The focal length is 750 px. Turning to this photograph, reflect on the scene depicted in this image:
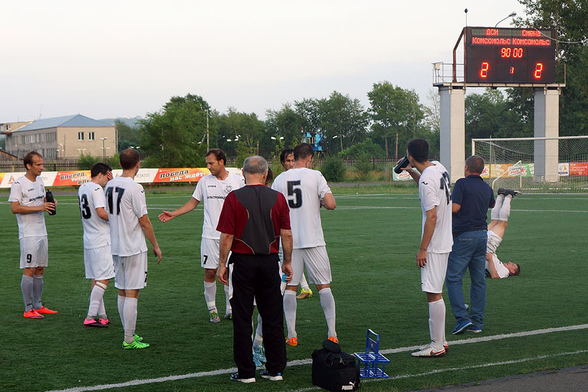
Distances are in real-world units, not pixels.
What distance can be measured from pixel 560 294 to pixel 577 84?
2447 inches

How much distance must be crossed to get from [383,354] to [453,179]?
40.9 m

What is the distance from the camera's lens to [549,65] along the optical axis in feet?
148

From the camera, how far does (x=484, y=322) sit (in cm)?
889

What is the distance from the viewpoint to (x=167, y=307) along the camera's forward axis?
1035 cm

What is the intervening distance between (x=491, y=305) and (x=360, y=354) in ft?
12.5

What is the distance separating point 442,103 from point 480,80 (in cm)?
411

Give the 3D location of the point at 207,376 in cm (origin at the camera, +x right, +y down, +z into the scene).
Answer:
(-76, 160, 672)

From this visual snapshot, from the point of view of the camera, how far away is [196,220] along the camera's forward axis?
25.6 metres

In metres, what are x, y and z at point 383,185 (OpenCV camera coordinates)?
(6.58, -0.78, 54.74)

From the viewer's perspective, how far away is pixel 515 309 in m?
9.60

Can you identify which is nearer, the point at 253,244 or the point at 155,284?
the point at 253,244

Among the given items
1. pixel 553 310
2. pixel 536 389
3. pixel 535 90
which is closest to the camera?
pixel 536 389

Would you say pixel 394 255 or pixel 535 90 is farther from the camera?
pixel 535 90

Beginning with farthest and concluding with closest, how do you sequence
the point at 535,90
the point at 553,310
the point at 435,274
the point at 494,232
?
the point at 535,90 → the point at 494,232 → the point at 553,310 → the point at 435,274

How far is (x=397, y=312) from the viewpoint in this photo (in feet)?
31.7

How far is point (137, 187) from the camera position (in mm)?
7968

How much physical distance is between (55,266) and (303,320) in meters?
7.37

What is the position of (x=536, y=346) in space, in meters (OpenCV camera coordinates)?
(2.46, 1.52, 7.52)

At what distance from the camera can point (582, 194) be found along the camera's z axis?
131 ft

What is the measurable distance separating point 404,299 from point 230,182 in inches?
127

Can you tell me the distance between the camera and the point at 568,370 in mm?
6489

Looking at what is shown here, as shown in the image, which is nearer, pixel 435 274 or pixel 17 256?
pixel 435 274
